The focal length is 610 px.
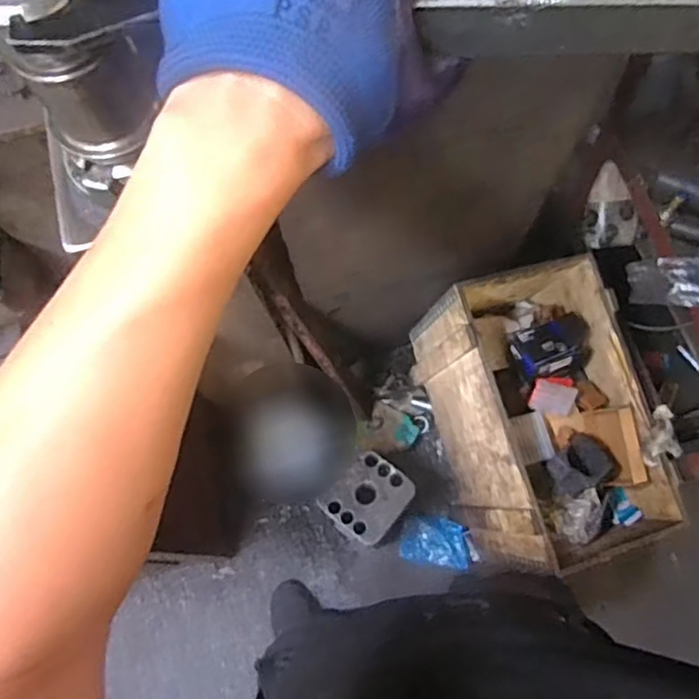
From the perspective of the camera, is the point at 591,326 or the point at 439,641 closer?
the point at 439,641

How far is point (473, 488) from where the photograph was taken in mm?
1211

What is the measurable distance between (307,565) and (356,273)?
2.274 ft

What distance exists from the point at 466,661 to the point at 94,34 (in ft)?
1.334

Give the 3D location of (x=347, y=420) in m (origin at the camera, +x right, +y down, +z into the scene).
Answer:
(0.001, 0.158, 1.326)

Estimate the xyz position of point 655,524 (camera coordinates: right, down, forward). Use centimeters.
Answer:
(56.5, 32.3, 106.3)

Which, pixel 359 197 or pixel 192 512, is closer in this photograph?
pixel 359 197

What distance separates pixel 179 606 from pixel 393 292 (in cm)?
86.1

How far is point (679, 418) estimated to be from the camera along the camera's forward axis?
1.362 meters

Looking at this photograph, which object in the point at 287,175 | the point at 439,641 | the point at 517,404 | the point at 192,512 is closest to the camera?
the point at 287,175

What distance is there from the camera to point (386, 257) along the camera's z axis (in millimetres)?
1026

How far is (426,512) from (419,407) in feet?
0.806

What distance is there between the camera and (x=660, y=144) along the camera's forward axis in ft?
3.222

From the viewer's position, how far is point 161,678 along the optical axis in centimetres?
132.5

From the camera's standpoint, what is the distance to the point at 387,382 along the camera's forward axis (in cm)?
148.5

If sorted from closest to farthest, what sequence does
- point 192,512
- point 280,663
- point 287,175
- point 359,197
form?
point 287,175
point 280,663
point 359,197
point 192,512

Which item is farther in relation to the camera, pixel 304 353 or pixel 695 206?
pixel 304 353

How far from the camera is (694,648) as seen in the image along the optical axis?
49.11 inches

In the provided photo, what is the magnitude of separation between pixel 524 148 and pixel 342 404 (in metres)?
0.711

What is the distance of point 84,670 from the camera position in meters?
0.257

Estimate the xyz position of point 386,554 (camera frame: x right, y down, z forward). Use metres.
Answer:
(0.088, 0.470, 1.366)

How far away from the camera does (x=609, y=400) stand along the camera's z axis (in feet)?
3.724

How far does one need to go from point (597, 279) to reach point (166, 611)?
1162 mm
